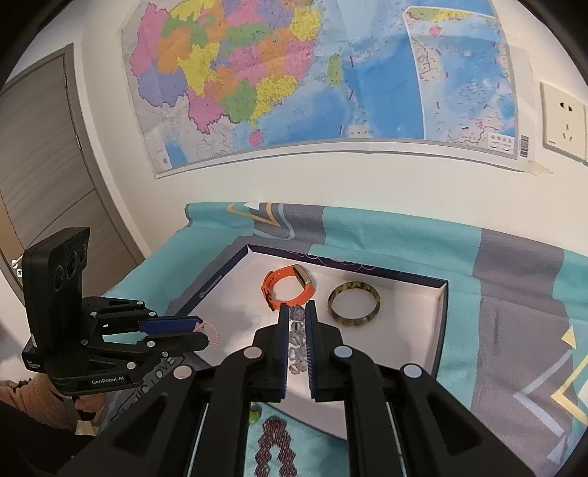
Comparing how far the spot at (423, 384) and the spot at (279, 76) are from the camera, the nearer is the spot at (423, 384).
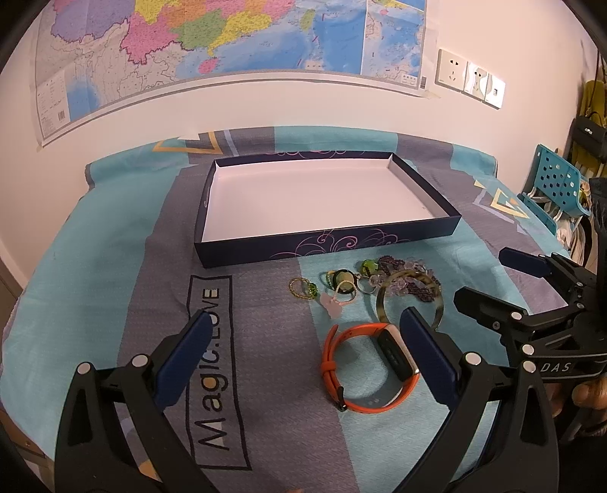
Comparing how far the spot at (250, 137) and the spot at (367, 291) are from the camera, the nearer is the spot at (367, 291).
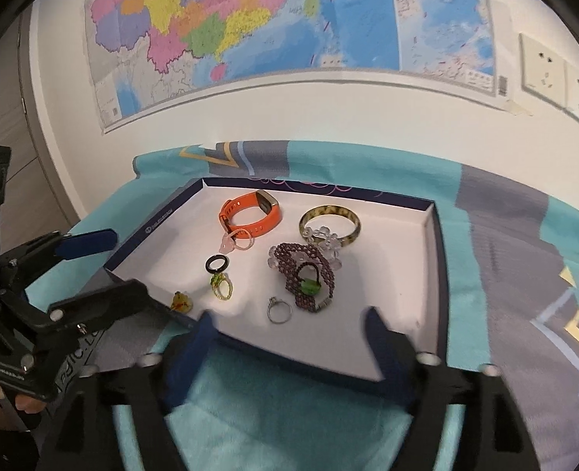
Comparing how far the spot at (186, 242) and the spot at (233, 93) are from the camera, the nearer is the spot at (186, 242).
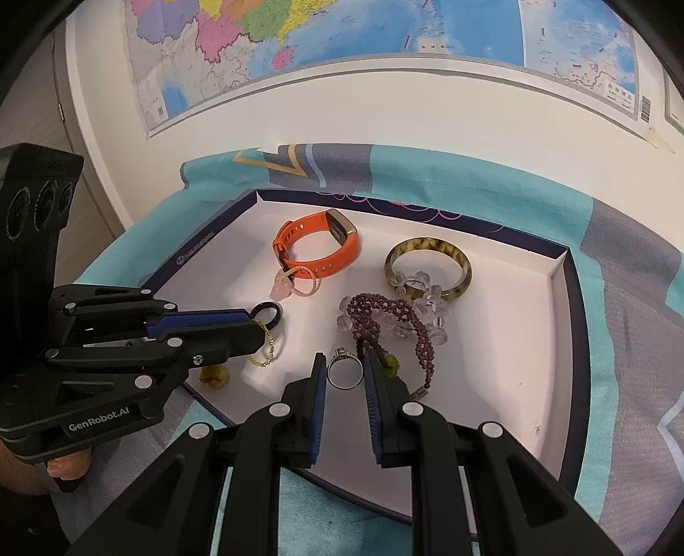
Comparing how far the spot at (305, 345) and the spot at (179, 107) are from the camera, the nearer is the spot at (305, 345).
